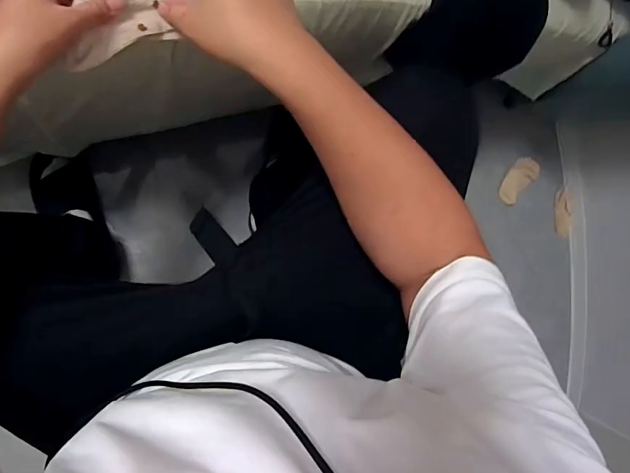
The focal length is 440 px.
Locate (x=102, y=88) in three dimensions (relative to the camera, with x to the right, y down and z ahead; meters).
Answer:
(-0.221, -0.162, 0.415)

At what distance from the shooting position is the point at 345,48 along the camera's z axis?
48.6 centimetres

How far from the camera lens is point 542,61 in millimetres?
661

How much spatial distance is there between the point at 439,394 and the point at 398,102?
29.8 centimetres

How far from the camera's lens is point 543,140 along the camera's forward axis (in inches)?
43.29

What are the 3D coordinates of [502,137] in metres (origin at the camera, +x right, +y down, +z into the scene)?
(0.513, -0.260, 1.095)

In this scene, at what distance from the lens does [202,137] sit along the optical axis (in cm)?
129.3

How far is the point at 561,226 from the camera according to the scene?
45.51 inches

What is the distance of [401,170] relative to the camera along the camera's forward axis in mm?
326

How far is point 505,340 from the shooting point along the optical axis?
0.938 ft

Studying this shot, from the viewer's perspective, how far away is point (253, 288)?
42.3 cm

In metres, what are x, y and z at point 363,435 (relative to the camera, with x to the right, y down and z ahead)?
(0.033, 0.118, 0.247)

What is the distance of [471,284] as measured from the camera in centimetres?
33.2
